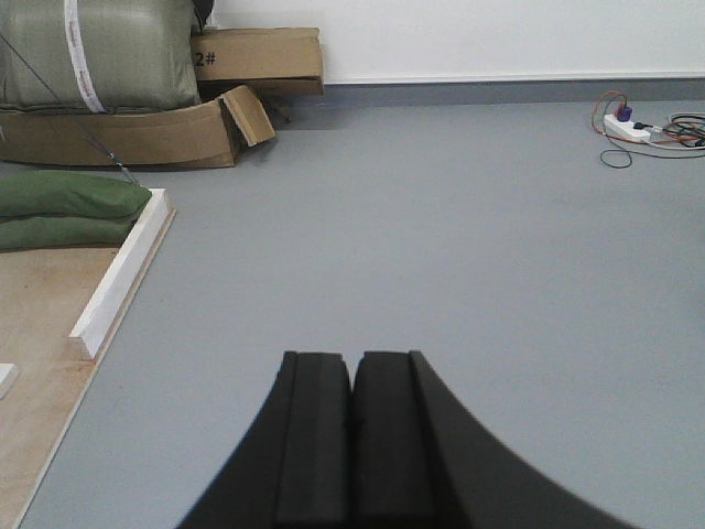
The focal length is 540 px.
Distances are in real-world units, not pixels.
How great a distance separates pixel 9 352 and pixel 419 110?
1843 millimetres

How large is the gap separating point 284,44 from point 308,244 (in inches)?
35.61

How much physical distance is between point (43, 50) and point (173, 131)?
0.472 meters

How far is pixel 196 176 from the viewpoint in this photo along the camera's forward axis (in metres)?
2.046

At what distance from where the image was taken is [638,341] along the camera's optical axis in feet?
4.362

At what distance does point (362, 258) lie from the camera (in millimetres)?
1614

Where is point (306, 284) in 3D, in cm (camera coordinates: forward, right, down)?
(152.4, -12.9, 11.0)

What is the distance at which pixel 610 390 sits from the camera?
1.211m

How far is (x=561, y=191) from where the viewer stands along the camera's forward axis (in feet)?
6.222

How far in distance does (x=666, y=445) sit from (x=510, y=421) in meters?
0.304

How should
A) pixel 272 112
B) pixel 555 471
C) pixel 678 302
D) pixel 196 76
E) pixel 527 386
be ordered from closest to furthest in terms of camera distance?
pixel 555 471 → pixel 527 386 → pixel 678 302 → pixel 196 76 → pixel 272 112

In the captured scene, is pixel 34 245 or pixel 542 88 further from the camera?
pixel 542 88

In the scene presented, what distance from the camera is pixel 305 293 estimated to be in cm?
149.4

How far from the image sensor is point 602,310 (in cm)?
141.7

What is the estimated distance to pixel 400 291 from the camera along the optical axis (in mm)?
1493

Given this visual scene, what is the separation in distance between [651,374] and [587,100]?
1638mm

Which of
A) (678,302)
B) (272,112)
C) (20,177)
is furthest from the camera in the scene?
(272,112)

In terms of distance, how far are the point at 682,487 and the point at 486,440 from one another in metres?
1.181

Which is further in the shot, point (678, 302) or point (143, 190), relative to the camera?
point (143, 190)

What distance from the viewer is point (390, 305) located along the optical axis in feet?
4.744

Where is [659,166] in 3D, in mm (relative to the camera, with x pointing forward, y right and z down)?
(2020, 1127, -290)

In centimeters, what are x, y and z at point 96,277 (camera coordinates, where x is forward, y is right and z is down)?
(155.3, -72.7, 8.9)
